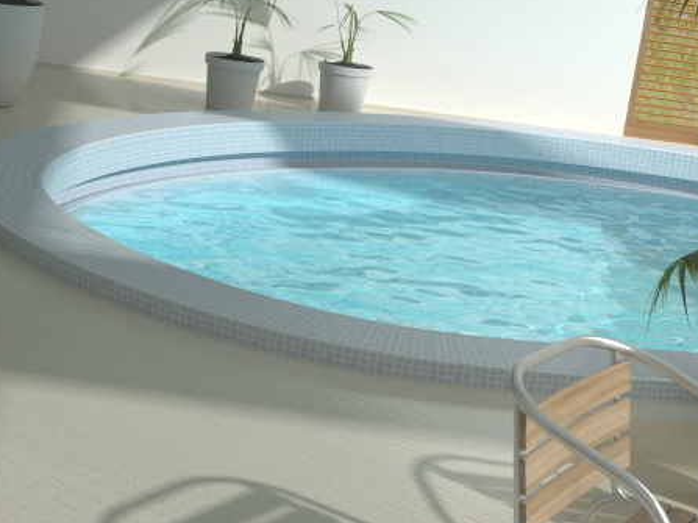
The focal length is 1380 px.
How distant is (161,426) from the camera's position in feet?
13.8

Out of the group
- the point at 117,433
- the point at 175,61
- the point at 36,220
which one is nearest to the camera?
the point at 117,433

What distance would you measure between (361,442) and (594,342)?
1317 millimetres

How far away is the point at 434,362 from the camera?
16.0ft

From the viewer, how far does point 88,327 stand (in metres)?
4.99

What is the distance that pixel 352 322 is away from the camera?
518 cm

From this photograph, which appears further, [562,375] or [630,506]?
[562,375]

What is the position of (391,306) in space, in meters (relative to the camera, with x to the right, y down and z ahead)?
(0.20, 0.21, 6.63)

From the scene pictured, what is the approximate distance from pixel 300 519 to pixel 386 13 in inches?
277

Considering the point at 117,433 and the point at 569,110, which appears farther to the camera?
the point at 569,110

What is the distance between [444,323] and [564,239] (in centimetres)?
230

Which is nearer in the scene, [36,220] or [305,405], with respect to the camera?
[305,405]

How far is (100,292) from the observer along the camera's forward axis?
534 centimetres

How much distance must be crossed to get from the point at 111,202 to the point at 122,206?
10 cm

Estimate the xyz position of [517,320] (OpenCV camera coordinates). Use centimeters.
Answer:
(82, 29, 669)

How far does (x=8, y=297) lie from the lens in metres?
5.19

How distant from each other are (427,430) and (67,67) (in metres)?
6.83

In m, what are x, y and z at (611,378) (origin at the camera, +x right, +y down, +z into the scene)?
(0.59, 0.27, 3.11)

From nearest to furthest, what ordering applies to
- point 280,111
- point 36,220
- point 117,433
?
1. point 117,433
2. point 36,220
3. point 280,111

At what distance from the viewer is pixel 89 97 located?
949 cm

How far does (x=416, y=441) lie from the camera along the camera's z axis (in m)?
4.35

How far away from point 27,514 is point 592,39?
328 inches

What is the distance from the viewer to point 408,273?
23.8 ft
